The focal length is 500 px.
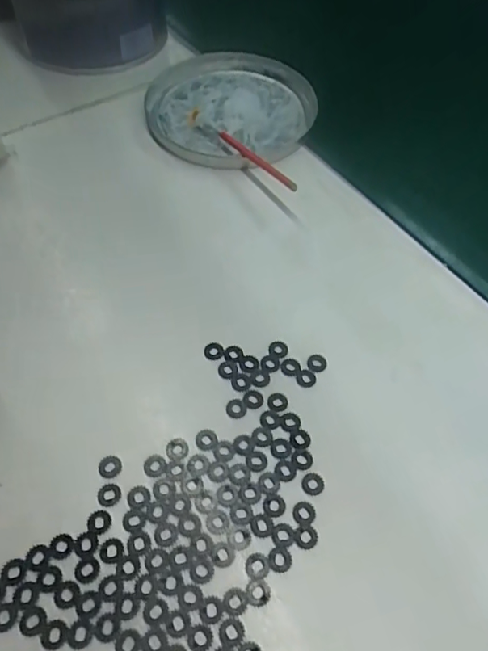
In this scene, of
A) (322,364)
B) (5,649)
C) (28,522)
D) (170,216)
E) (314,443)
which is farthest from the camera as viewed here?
(170,216)

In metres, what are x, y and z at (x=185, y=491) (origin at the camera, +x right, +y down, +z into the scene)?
(-0.027, 0.078, 0.235)

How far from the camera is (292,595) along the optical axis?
0.698 ft

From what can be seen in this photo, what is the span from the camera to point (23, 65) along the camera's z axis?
0.420 m

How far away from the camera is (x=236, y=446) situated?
248mm

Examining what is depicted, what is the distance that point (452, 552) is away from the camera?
22.7cm

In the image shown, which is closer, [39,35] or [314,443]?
[314,443]

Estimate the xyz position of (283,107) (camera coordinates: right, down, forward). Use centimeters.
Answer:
(3.2, -17.8, 41.1)

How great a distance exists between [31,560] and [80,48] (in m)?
0.422

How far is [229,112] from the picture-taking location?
398mm

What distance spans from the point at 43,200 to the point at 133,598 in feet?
0.797

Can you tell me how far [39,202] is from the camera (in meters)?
0.326

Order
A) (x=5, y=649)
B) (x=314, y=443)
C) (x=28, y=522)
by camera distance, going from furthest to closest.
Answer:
1. (x=314, y=443)
2. (x=28, y=522)
3. (x=5, y=649)

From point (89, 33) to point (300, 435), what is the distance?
0.379 metres

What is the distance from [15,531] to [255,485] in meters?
0.109

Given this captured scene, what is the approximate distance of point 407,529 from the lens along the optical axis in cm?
23.1

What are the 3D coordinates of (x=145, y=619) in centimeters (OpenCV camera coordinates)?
(-4.1, 12.1, 20.6)

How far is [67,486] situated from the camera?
0.769 ft

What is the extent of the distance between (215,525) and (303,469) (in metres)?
0.049

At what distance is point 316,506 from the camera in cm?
23.5

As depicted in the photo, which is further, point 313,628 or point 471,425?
point 471,425
